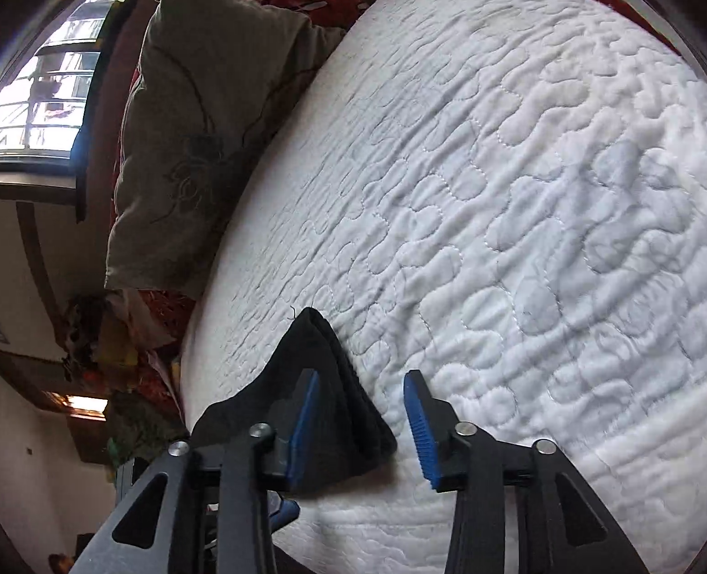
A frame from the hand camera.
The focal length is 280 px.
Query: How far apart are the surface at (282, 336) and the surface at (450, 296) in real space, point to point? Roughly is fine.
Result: 135 mm.
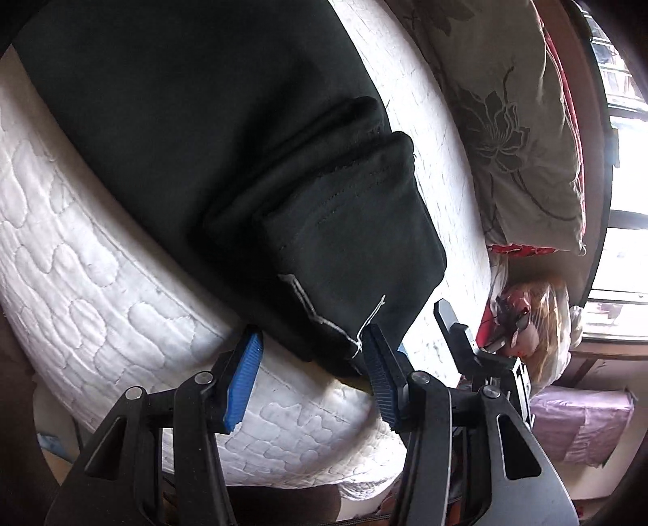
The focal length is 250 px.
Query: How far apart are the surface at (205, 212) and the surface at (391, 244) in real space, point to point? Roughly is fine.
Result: 95 mm.
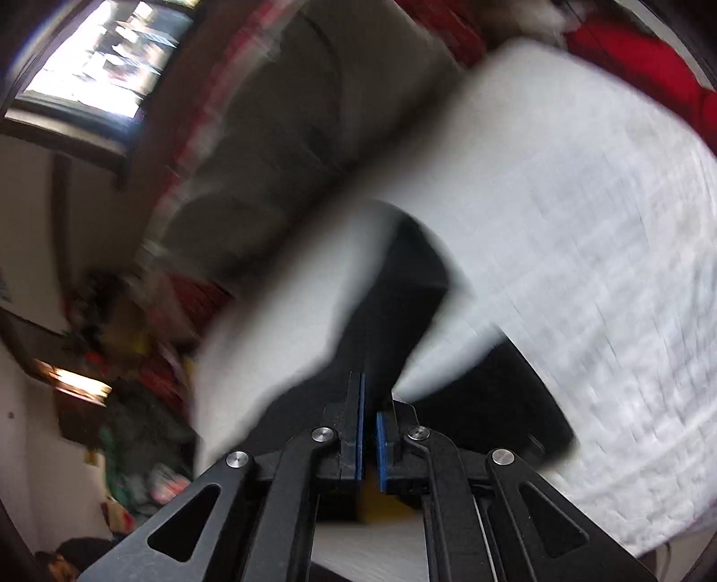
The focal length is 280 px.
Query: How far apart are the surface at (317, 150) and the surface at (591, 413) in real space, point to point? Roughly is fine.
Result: 398 mm.
